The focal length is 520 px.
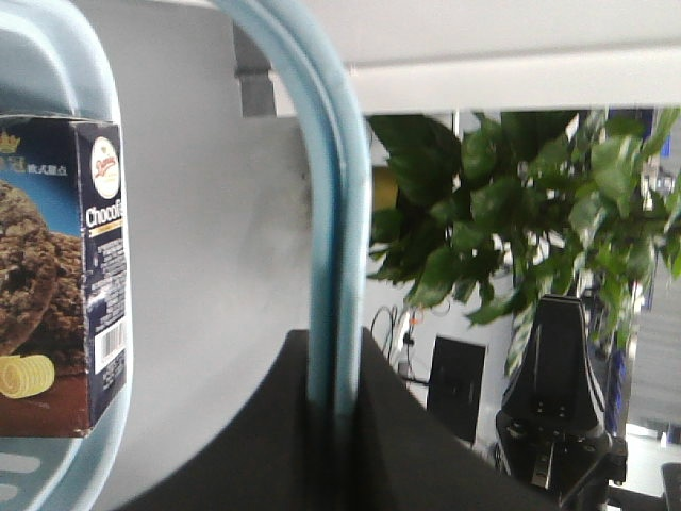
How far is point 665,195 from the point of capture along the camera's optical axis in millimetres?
1367

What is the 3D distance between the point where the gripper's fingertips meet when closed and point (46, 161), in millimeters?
131

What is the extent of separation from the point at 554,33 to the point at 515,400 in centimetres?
94.6

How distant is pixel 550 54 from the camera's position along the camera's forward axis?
1056 mm

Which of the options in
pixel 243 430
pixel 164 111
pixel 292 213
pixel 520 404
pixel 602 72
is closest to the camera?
pixel 243 430

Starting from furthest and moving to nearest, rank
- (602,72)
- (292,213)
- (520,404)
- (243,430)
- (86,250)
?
(292,213)
(602,72)
(520,404)
(86,250)
(243,430)

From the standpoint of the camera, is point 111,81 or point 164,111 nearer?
point 111,81

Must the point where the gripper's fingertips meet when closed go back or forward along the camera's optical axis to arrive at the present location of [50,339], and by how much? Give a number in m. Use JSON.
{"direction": "forward", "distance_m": 0.078}

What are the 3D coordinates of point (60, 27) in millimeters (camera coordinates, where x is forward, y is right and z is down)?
(198, -100, -78)

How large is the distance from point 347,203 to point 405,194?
146.3cm

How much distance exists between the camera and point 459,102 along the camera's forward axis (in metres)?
1.17

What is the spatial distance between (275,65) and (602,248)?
1554 millimetres

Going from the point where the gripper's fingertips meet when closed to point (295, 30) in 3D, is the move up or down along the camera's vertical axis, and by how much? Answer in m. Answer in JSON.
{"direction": "up", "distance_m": 0.064}

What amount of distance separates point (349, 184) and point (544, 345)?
27.5 cm

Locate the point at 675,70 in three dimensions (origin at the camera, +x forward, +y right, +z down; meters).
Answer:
(0.970, 0.642, -0.303)

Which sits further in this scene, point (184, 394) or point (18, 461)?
point (184, 394)

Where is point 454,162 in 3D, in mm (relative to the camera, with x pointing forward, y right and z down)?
(1528, 373, -211)

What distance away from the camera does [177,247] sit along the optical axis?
4.521ft

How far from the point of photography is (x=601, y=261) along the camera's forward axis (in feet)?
4.76

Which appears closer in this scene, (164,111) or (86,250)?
(86,250)

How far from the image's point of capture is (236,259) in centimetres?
161.8

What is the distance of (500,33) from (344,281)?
3.776ft

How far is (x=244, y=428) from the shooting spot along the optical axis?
8.0 centimetres

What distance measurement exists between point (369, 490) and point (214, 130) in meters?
1.47

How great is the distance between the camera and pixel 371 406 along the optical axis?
9.2 cm

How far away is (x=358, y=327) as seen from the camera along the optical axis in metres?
0.09

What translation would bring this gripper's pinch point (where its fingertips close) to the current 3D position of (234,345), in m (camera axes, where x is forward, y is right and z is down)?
(1.517, -0.287, 0.314)
